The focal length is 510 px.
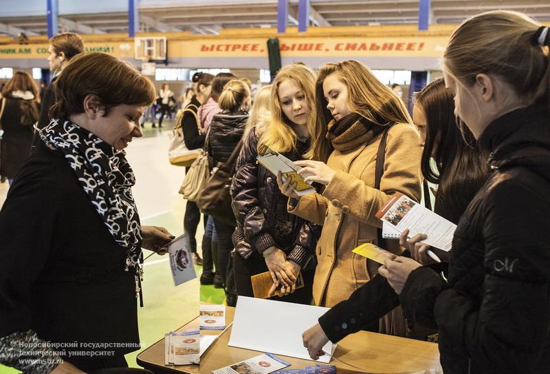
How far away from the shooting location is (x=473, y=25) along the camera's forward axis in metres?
1.07

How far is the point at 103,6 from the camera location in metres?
19.6

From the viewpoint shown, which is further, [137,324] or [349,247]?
[349,247]

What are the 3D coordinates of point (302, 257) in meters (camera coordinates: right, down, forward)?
(0.13, 0.35, 2.48)

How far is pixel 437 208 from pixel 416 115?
367 millimetres

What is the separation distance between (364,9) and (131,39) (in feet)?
25.2

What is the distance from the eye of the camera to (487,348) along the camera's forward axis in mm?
957

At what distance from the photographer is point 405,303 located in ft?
3.74

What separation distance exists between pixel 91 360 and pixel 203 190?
2285 mm

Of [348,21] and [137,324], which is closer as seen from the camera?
[137,324]

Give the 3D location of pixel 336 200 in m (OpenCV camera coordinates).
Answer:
(0.24, 0.05, 1.94)

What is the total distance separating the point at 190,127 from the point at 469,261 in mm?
4249

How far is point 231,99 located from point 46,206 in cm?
291

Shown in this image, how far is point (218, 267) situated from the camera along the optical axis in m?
4.02

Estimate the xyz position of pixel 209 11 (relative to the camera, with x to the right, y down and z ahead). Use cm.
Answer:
(-243, -649, 1878)

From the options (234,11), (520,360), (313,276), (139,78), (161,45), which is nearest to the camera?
(520,360)

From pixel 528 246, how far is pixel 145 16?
21.0 meters

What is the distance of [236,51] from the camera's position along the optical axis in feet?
44.8

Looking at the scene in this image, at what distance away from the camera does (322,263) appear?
209 centimetres

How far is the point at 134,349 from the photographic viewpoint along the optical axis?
153 cm

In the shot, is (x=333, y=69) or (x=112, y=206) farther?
(x=333, y=69)

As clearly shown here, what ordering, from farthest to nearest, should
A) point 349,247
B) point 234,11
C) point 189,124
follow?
point 234,11
point 189,124
point 349,247

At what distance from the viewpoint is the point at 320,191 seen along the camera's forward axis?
89.8 inches
